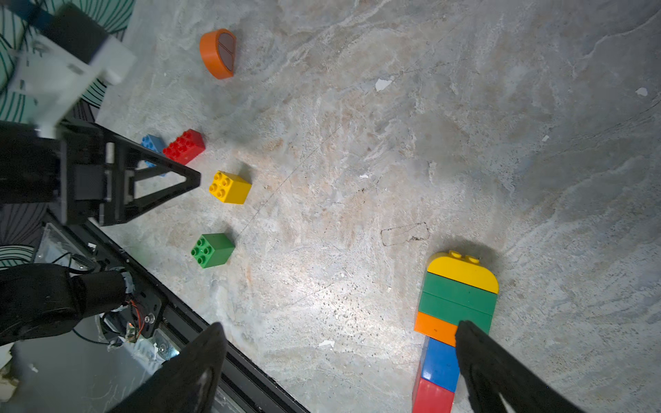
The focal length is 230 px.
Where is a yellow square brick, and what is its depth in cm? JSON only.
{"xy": [230, 188], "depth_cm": 31.7}
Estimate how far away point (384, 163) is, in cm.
29.1
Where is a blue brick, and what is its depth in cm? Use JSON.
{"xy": [439, 355], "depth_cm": 22.9}
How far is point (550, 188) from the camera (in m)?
0.24
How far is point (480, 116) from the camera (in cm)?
26.2
